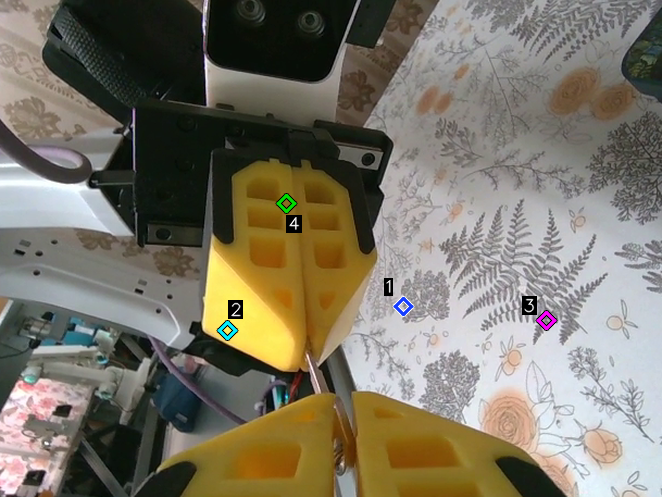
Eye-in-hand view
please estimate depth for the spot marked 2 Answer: 124 millimetres.
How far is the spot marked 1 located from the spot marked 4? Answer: 294 millimetres.
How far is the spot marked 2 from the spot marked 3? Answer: 224 millimetres.
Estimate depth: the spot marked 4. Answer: 131 millimetres.
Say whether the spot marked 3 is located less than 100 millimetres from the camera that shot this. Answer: No.
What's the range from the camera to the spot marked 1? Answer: 404 millimetres.
